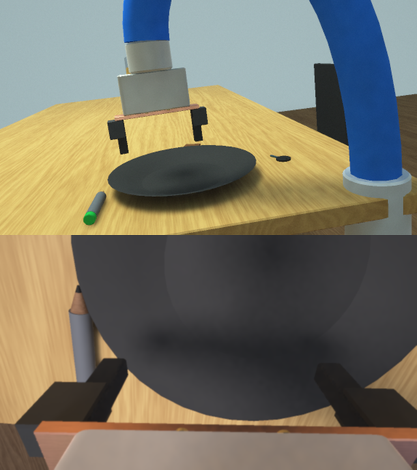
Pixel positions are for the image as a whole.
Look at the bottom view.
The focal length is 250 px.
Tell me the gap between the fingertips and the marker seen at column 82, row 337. 12.2 centimeters
